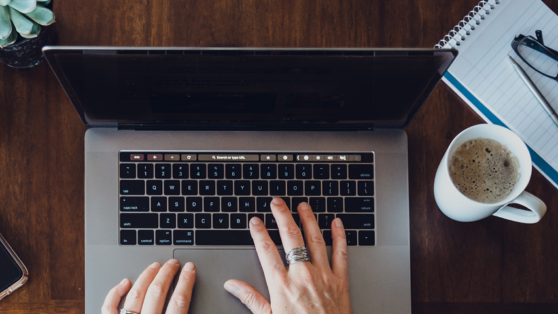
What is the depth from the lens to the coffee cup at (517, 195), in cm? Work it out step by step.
Edges: (437, 204), (545, 205)
True size across the line of sight ≈ 15.9 cm
Size in the image = √((545 - 437)² + (205 - 204)²) = 108 px
Focal length ≈ 470 px
Depth = focal length · true size / size in the image = 470 · 15.9 / 108 = 69.2 cm
